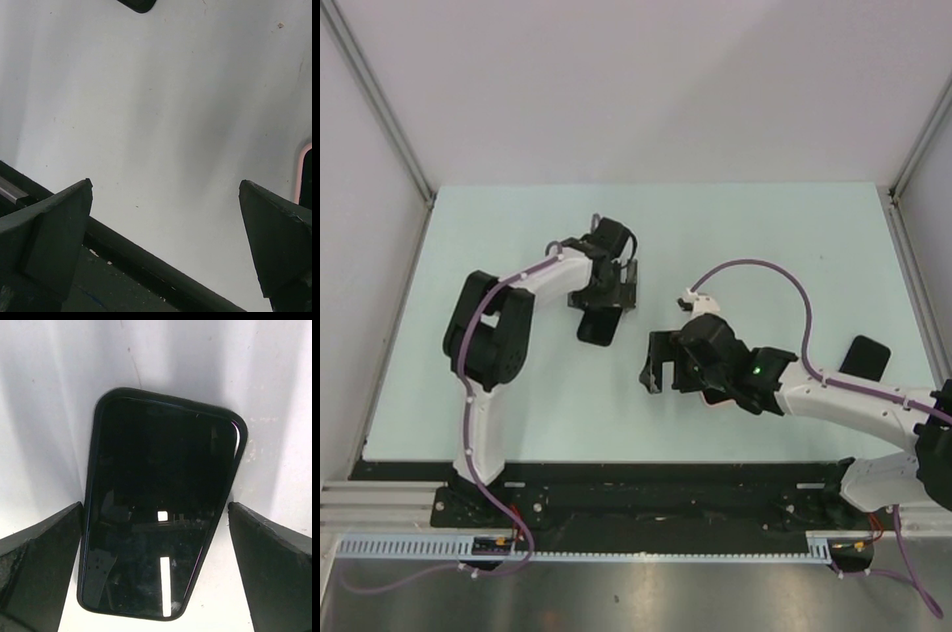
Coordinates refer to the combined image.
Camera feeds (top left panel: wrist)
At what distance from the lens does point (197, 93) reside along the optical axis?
0.773ft

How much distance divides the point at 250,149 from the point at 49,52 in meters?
0.265

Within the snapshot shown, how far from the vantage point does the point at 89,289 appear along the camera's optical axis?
1.077 feet

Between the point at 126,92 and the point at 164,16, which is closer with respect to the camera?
the point at 164,16

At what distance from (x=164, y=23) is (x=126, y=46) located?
47 mm

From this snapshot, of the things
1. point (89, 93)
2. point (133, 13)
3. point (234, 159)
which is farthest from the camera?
point (89, 93)

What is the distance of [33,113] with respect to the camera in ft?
1.133

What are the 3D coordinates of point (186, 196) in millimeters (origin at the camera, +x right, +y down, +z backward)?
(30, 41, -255)

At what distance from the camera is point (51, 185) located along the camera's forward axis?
0.347 metres

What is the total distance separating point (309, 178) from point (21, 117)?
0.354 metres

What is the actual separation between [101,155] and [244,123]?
16.4 centimetres

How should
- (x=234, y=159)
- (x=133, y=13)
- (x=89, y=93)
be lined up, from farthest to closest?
(x=89, y=93)
(x=133, y=13)
(x=234, y=159)

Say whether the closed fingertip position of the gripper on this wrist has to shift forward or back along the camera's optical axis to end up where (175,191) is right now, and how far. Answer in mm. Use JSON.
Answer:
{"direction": "forward", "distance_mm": 110}

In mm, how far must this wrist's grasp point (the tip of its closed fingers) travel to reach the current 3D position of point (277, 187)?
118

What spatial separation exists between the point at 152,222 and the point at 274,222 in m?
0.192

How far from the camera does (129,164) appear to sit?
0.282m

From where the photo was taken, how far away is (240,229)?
0.763 ft

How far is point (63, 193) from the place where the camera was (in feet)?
0.406

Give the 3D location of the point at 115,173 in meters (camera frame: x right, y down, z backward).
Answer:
(-0.045, 0.020, -0.292)

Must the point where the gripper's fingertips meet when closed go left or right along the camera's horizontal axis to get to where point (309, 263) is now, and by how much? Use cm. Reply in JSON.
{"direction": "right", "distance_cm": 4.0}

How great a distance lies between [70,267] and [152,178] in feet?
0.515

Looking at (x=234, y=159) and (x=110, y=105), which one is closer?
(x=234, y=159)

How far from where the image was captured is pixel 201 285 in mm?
260

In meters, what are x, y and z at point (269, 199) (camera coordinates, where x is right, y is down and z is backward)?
(0.048, 0.019, -0.106)

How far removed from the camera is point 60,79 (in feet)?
1.031

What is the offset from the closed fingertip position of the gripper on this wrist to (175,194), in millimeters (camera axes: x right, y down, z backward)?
(14, 22, -111)

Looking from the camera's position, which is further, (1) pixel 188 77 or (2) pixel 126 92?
(2) pixel 126 92
